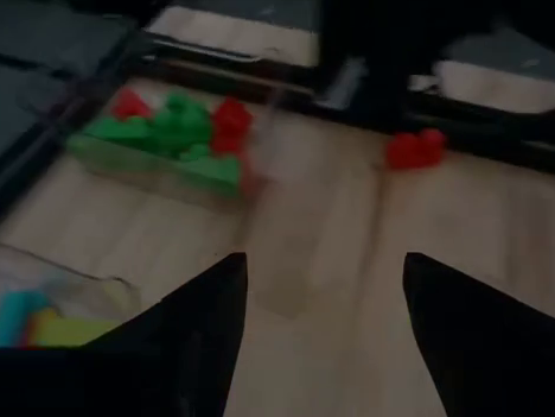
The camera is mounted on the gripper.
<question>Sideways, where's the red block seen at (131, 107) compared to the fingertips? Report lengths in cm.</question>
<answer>Probably 20.3 cm to the left.</answer>
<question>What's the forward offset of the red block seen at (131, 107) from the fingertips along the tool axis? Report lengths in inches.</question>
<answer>14.1 in from the fingertips.</answer>
